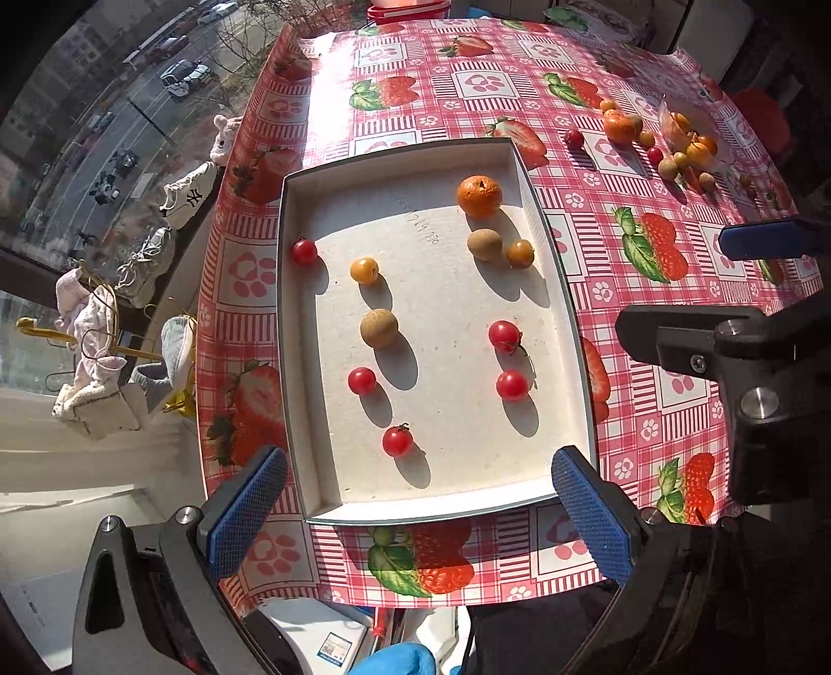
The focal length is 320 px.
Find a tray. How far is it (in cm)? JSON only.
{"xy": [483, 453], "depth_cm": 22.6}
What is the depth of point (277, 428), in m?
0.241
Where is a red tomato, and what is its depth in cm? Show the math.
Location: (396, 441)
Endpoints: (382, 446), (412, 436)
Size in pixels = √((412 - 382)² + (446 - 436)²) = 32 px
True size ≈ 2.2 cm
Distance = focal length × true size / size in pixels = 320 × 2.2 / 32 = 22.0 cm
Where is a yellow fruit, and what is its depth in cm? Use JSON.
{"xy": [364, 268], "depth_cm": 23.4}
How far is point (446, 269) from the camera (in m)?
0.247
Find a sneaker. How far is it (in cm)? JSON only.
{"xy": [186, 193], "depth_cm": 67.8}
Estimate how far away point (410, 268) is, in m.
0.249
